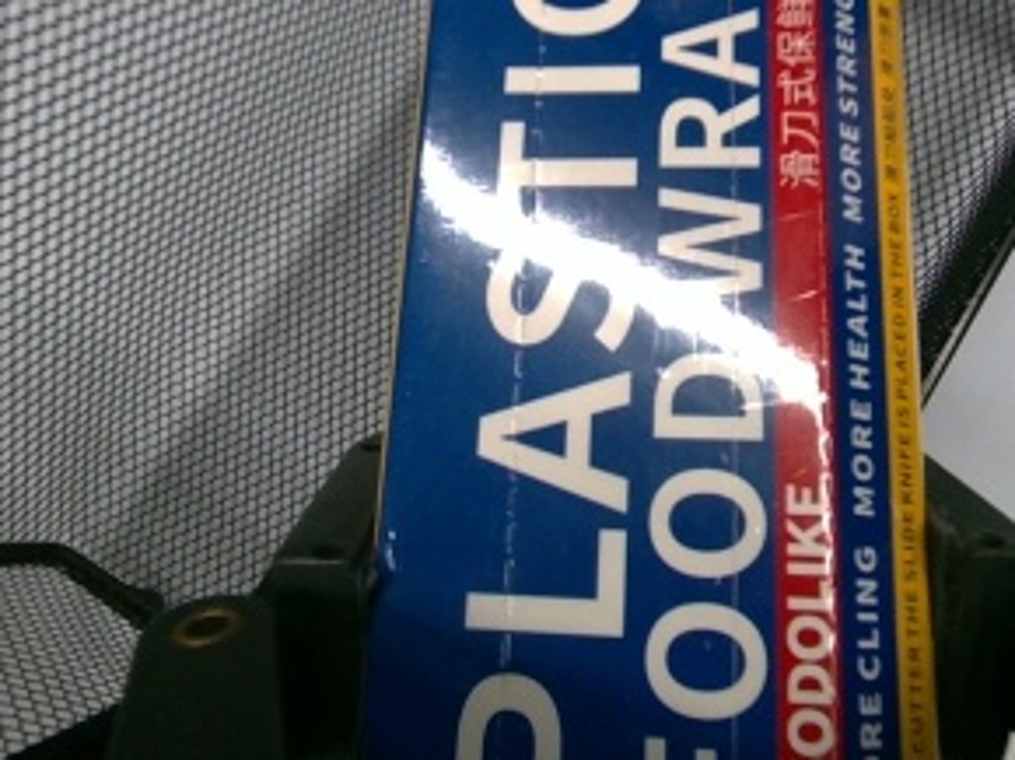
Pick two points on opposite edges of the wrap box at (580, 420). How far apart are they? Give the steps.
True span ≈ 4.9 cm
Opposite edges: (390, 420), (915, 420)
Span in pixels = 915 - 390 = 525 px
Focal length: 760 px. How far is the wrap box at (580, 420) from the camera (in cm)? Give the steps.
Depth = focal length * true span / span in pixels = 760 * 4.9 / 525 = 7.1 cm
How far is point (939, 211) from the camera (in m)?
0.214
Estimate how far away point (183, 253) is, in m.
0.234
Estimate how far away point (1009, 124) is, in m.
0.214
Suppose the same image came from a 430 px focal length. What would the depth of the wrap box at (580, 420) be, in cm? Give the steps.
Depth = focal length * true span / span in pixels = 430 * 4.9 / 525 = 4.0 cm
